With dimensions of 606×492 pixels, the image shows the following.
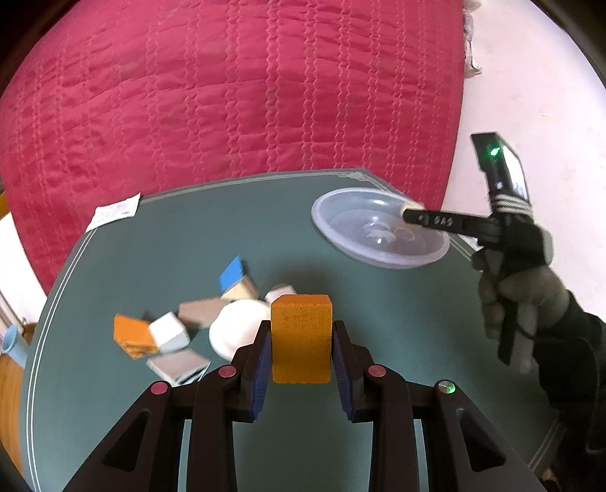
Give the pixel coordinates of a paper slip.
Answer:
(114, 212)

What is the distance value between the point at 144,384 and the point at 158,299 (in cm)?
11.0

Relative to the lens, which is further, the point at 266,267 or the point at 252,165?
the point at 252,165

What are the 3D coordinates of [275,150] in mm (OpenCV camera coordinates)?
(-76, -299, 556)

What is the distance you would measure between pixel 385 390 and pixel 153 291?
284 mm

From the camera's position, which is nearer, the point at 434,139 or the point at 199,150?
the point at 199,150

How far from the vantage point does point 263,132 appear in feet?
1.702

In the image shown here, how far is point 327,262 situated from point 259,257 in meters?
0.091

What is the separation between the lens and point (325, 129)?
22.23 inches

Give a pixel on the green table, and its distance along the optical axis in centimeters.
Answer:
[133, 265], 28.2 centimeters

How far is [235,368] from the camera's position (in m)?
0.074

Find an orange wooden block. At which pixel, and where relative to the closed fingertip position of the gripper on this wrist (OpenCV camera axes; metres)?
(301, 337), offset (-0.001, -0.001, -0.026)

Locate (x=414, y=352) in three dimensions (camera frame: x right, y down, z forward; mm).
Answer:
(109, 88, 203)

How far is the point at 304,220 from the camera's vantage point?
1.287 feet

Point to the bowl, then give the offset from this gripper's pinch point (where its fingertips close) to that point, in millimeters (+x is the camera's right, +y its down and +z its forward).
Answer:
[341,223], offset (61, -101, 248)

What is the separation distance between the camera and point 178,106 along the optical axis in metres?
0.396

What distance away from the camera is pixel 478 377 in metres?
0.171

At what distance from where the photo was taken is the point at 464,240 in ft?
1.226

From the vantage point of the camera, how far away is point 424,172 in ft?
2.474

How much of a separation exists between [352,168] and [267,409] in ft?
2.132

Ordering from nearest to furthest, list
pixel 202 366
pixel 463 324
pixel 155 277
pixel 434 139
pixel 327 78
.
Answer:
pixel 202 366 < pixel 463 324 < pixel 155 277 < pixel 327 78 < pixel 434 139

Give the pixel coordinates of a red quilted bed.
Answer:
(227,95)
